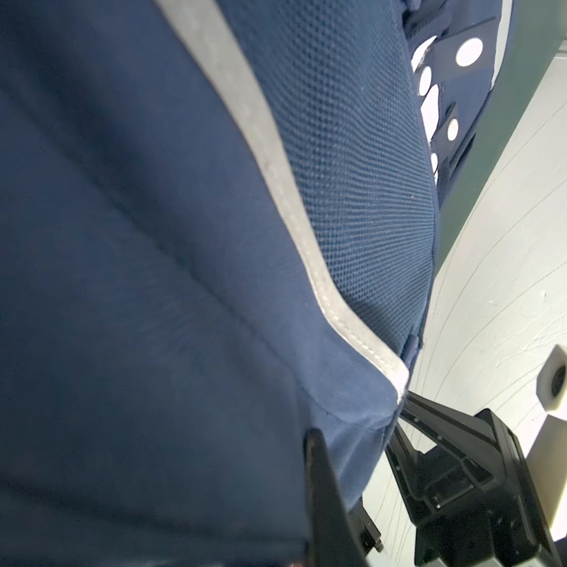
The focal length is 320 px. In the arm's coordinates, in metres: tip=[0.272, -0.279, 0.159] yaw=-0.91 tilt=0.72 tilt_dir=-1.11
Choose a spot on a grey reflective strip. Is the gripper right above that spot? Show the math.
Grey reflective strip: pixel (211, 48)
Going straight down, the gripper lands at: (280, 451)
Gap right in the picture ≈ -0.003 m
Gap up in the picture ≈ 0.095 m
Picture right, in the arm's axes = (cos(yaw), sin(yaw)) = (cos(-0.91), sin(-0.91)) = (0.614, -0.790)
Picture up, in the arm's axes = (-sin(yaw), cos(yaw)) = (0.790, 0.614)
Move = gap right × picture right + gap up × picture up = -0.003 × (0.614, -0.790) + 0.095 × (0.790, 0.614) = (0.073, 0.061) m
Target = tip + move = (0.272, -0.279) + (0.073, 0.061) = (0.345, -0.218) m
Length of the move = √(0.073² + 0.061²) = 0.095 m
Lined up (within 0.02 m)? 0.095 ≥ 0.02, so no
